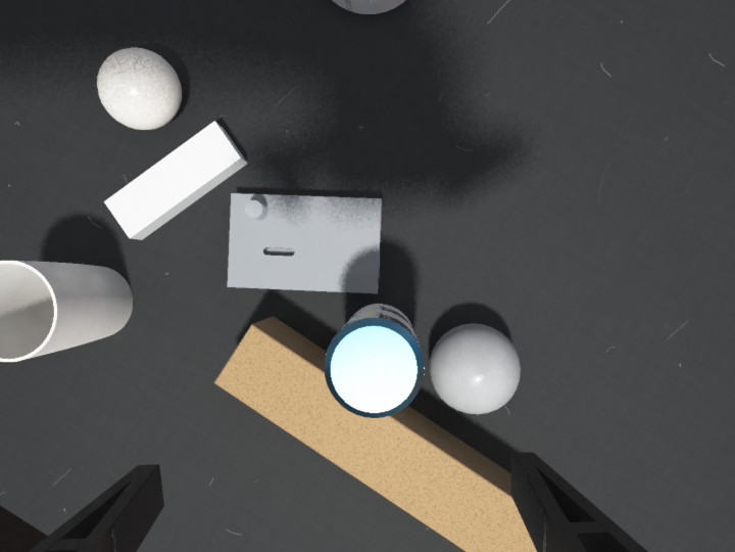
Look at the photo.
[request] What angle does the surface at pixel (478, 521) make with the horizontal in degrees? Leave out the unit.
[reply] 0
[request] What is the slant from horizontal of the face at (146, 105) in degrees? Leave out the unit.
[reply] 51
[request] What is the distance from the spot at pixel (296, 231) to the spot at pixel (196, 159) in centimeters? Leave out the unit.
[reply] 9
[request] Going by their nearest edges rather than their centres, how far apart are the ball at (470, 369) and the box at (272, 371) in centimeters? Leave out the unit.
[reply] 2
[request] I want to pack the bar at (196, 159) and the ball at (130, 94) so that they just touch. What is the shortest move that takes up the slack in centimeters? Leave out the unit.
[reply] 2
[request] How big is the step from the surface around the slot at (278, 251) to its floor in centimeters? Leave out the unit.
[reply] 1
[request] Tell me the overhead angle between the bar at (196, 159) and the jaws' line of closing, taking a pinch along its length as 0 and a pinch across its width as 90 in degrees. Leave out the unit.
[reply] 33
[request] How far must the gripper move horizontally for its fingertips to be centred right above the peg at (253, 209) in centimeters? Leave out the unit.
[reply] 13
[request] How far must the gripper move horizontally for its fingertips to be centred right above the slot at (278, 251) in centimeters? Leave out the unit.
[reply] 10
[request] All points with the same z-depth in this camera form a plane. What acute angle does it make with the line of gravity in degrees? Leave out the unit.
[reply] 87
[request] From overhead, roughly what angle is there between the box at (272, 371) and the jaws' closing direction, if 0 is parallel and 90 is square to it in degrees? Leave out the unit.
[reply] 35
